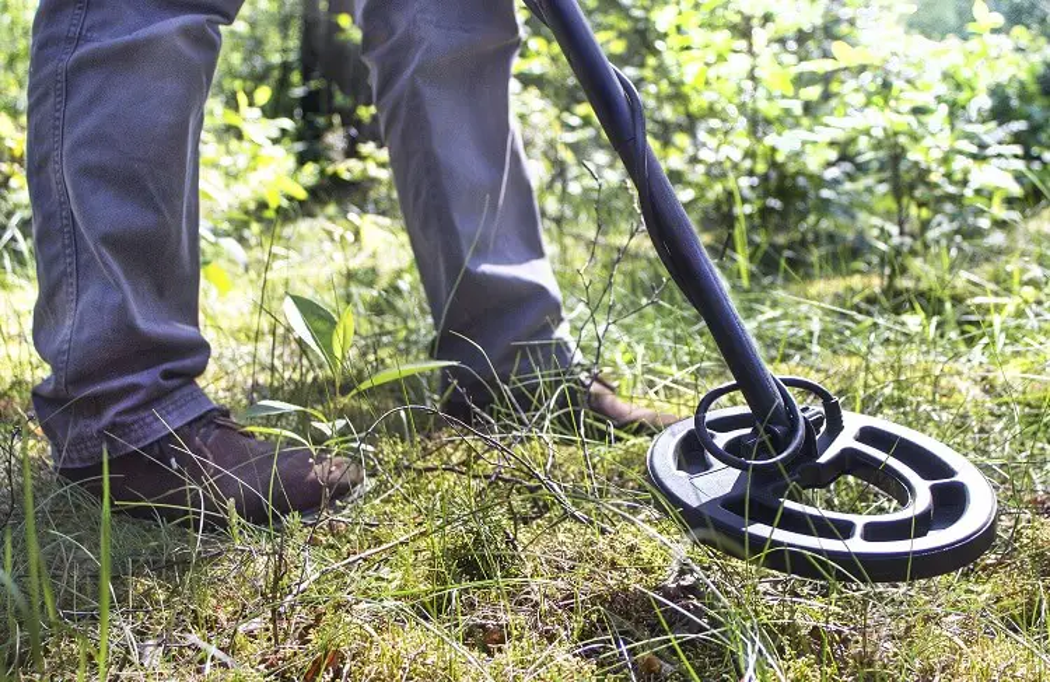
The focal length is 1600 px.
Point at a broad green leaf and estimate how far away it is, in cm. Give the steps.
Position in the image: (399, 374)
Edge pixels: (350, 392), (458, 363)
Size in pixels = √((458 − 350)² + (392 − 363)²) = 112 px
Physical size ≈ 9.0 cm
Depth = focal length × physical size ÷ size in pixels = 1600 × 9.0 ÷ 112 = 128.6 cm
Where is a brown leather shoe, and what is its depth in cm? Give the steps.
Position in the image: (219, 475)
Edge pixels: (59, 472), (361, 475)
Size in pixels = √((361 − 59)² + (475 − 472)²) = 302 px
Physical size ≈ 27.7 cm
Depth = focal length × physical size ÷ size in pixels = 1600 × 27.7 ÷ 302 = 146.8 cm
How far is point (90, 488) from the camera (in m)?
1.476
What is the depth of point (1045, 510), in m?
1.432
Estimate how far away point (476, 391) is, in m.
1.726
